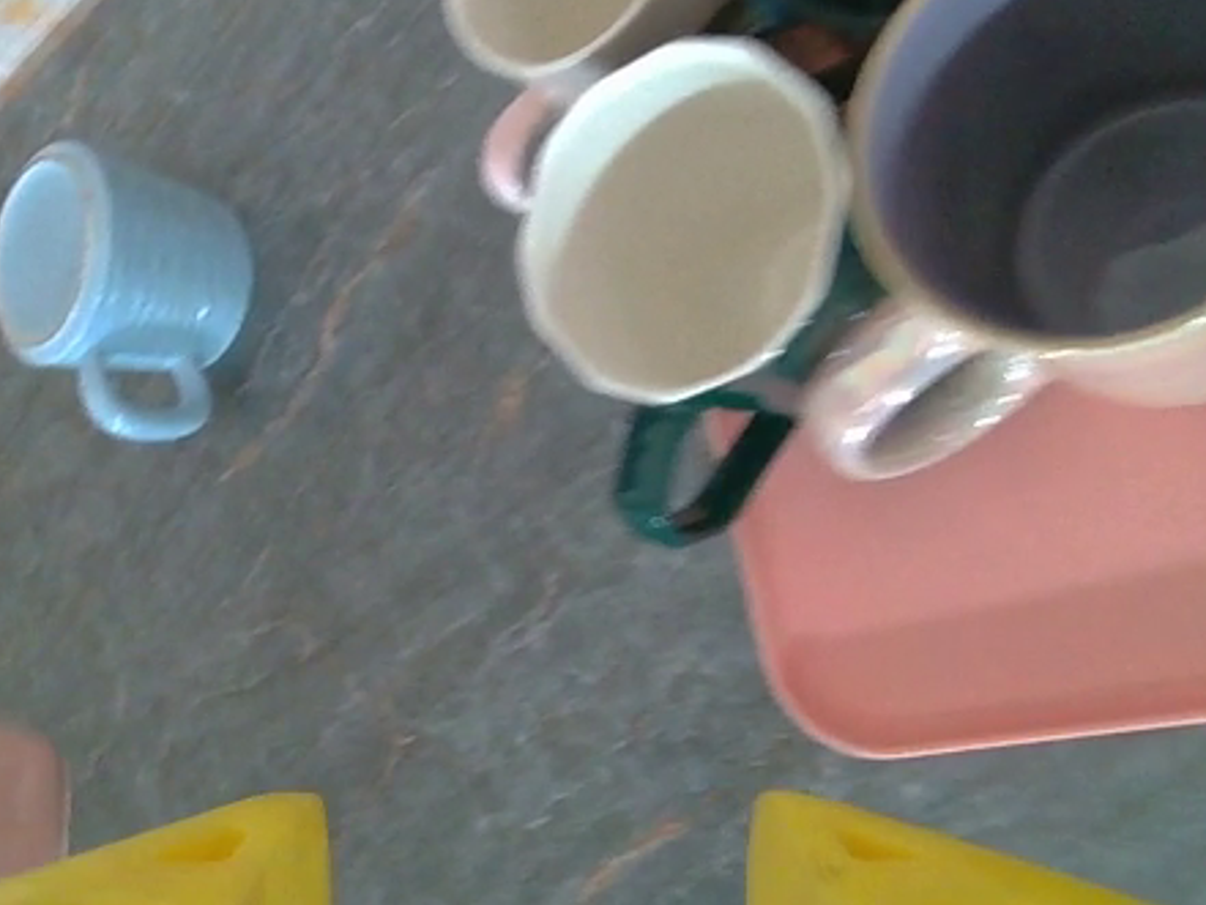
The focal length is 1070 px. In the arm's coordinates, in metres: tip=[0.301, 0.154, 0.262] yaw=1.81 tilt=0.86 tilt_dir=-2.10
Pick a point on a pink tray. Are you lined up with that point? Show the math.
Pink tray: pixel (1117, 567)
Where the gripper would land if it went straight down: (1127, 648)
Gap right in the image ≈ -0.002 m
Gap up in the image ≈ 0.022 m
Image right, in the arm's axes = (cos(yaw), sin(yaw)) = (cos(1.81), sin(1.81)) = (-0.237, 0.972)
Image up, in the arm's axes = (-sin(yaw), cos(yaw)) = (-0.972, -0.237)
Move = gap right × image right + gap up × image up = -0.002 × (-0.237, 0.972) + 0.022 × (-0.972, -0.237) = (-0.021, -0.007) m
Target = tip + move = (0.301, 0.154) + (-0.021, -0.007) = (0.280, 0.147) m
Length of the move = √((-0.021)² + (-0.007)²) = 0.022 m
Lined up (within 0.02 m)? 0.022 ≥ 0.02, so no
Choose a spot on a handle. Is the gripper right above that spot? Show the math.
Handle: pixel (912, 389)
Where the gripper would land if it went straight down: (1127, 648)
Gap right in the image ≈ -0.020 m
Gap up in the image ≈ 0.060 m
Image right, in the arm's axes = (cos(yaw), sin(yaw)) = (cos(1.81), sin(1.81)) = (-0.237, 0.972)
Image up, in the arm's axes = (-sin(yaw), cos(yaw)) = (-0.972, -0.237)
Move = gap right × image right + gap up × image up = -0.020 × (-0.237, 0.972) + 0.060 × (-0.972, -0.237) = (-0.054, -0.034) m
Target = tip + move = (0.301, 0.154) + (-0.054, -0.034) = (0.247, 0.120) m
Length of the move = √((-0.054)² + (-0.034)²) = 0.064 m
Lined up (within 0.02 m)? 0.064 ≥ 0.02, so no
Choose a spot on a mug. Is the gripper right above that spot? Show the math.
Mug: pixel (121, 272)
Where the gripper would land if it went straight down: (1127, 648)
Gap right in the image ≈ -0.367 m
Gap up in the image ≈ 0.146 m
Image right, in the arm's axes = (cos(yaw), sin(yaw)) = (cos(1.81), sin(1.81)) = (-0.237, 0.972)
Image up, in the arm's axes = (-sin(yaw), cos(yaw)) = (-0.972, -0.237)
Move = gap right × image right + gap up × image up = -0.367 × (-0.237, 0.972) + 0.146 × (-0.972, -0.237) = (-0.055, -0.391) m
Target = tip + move = (0.301, 0.154) + (-0.055, -0.391) = (0.246, -0.237) m
Length of the move = √((-0.055)² + (-0.391)²) = 0.395 m
Lined up (within 0.02 m)? 0.395 ≥ 0.02, so no
